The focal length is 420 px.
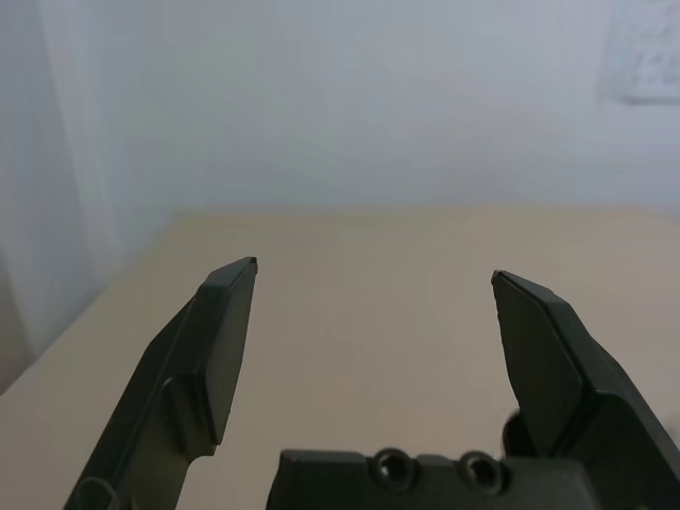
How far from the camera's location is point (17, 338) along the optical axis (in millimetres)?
849

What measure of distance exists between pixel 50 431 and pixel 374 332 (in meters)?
0.33

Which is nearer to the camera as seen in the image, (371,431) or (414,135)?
(371,431)

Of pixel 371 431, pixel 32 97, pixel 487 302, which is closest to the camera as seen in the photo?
pixel 371 431

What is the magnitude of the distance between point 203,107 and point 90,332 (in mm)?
620

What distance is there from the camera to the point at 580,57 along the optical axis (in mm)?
984

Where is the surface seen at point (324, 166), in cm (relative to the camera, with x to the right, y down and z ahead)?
(-3.7, -21.9, 101.2)

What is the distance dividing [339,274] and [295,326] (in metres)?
0.16

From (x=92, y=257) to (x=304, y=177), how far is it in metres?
0.54

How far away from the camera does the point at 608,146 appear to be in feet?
3.50

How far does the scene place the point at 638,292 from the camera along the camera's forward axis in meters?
0.60

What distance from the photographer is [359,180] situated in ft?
3.39

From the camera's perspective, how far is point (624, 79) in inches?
39.86

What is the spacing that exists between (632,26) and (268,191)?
936mm

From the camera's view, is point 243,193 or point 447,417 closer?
point 447,417

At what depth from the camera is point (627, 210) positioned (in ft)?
3.19

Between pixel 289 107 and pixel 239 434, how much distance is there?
776mm

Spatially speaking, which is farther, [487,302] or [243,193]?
[243,193]

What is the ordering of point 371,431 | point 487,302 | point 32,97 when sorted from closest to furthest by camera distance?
point 371,431 < point 487,302 < point 32,97

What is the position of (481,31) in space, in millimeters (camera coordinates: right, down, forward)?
(319, -510, 941)

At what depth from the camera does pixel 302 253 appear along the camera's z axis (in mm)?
745

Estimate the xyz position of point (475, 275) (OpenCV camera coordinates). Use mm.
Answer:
(212, 29, 658)

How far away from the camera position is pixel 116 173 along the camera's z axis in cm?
97.0
